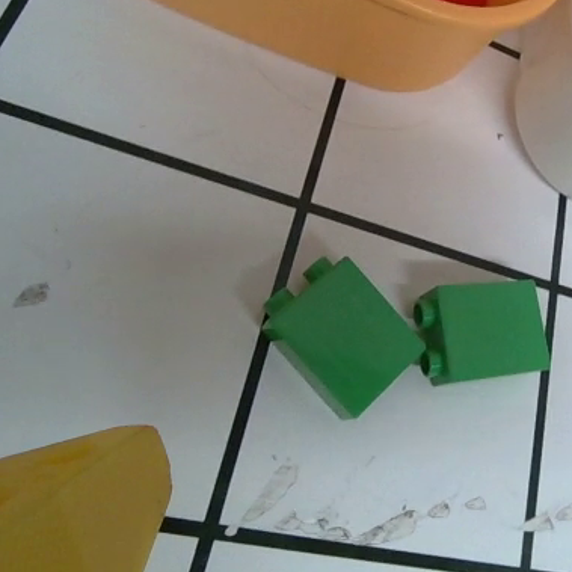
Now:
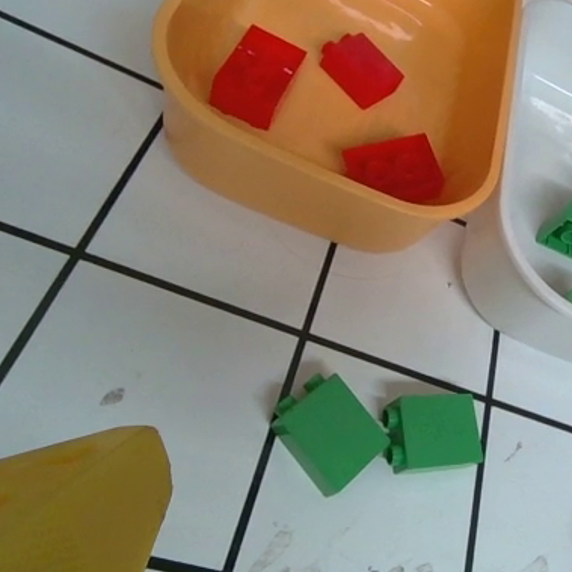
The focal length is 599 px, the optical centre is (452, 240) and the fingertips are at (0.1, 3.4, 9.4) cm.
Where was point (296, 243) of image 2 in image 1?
[287, 79]
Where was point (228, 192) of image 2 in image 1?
[182, 4]
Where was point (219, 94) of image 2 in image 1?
out of view
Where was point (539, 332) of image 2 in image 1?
out of view
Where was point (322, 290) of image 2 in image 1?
[326, 144]
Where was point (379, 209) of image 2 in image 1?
[405, 18]
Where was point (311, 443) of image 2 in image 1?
[318, 350]
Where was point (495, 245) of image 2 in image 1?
[565, 76]
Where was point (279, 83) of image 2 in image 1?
out of view
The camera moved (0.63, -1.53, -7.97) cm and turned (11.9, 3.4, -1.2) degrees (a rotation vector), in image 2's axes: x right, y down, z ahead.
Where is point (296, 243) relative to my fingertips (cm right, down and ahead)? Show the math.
Match in image 1: (287, 79)
Lens distortion: small
With the camera's turn undone = (287, 79) rotated by (-11.9, -3.4, 1.2) degrees = (256, 202)
Disparity in y = 202 - 243 = -41 px
Pixels from centre = 202 - 240 = -38 px
Depth = (focal length · move down - pixels from centre · move ahead) / disparity = (599 · (-1.53) - (-38) · (-7.97)) / (-41) = (-916.47 - 302.86) / (-41) = -1219.33 / (-41) = 29.7 cm
Right of the camera = (x - centre x) · depth / focal length = (296 - 452) · 29.7 / 599 = -7.7 cm
Down from the camera = (y - centre y) · depth / focal length = (243 - 240) · 29.7 / 599 = 0.1 cm
Offset = (right, down, depth) - fingertips = (-7.7, 0.1, 29.7) - (0.1, 3.4, 9.4) = (-7.8, -3.3, 20.3) cm
Between the fingers? no
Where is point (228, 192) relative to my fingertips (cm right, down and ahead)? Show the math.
Match in image 1: (182, 4)
Lens distortion: small
With the camera's turn undone = (182, 4) rotated by (-11.9, -3.4, 1.2) degrees = (159, 129)
Disparity in x = 159 - 228 = -69 px
Pixels from centre = 159 - 452 = -293 px
Depth = (focal length · move right - pixels from centre · move ahead) / disparity = (599 · 0.63 - (-293) · (-7.97)) / (-69) = (377.37 - 2335.21) / (-69) = -1957.84 / (-69) = 28.4 cm
Right of the camera = (x - centre x) · depth / focal length = (228 - 452) · 28.4 / 599 = -10.6 cm
Down from the camera = (y - centre y) · depth / focal length = (192 - 240) · 28.4 / 599 = -2.3 cm
Offset = (right, down, depth) - fingertips = (-10.6, -2.3, 28.4) - (0.1, 3.4, 9.4) = (-10.7, -5.7, 19.0) cm
Between the fingers? no
